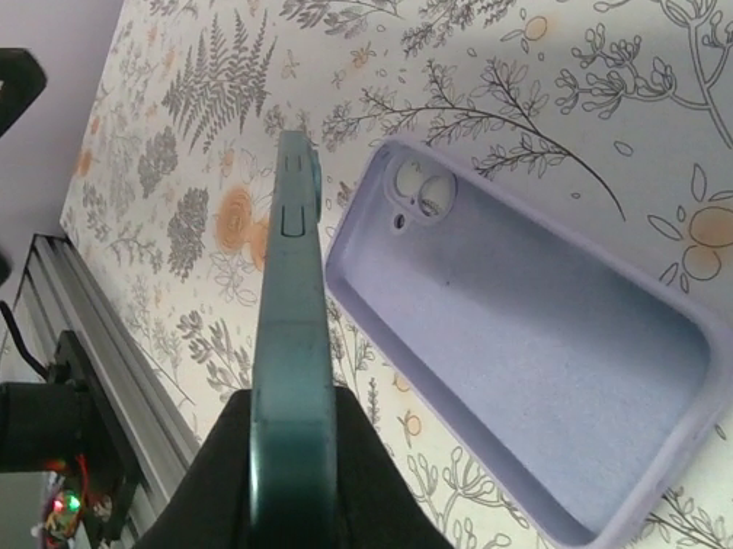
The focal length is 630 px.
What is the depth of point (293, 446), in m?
0.067
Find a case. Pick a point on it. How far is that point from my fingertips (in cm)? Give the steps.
Where the fingertips would meet: at (300, 427), depth ≈ 9.5 cm
Case: at (527, 346), depth ≈ 19.8 cm
Ahead = object depth − fingertip depth = 19.8 − 9.5 = 10.3 cm
Right of the fingertips ≈ 7.4 cm
Down from the fingertips ≈ 1.1 cm
Distance = √(ahead² + right² + down²) = √(10.3² + 7.4² + 1.1²) = 12.7 cm
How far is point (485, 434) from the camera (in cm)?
20.6
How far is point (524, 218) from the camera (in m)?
0.208
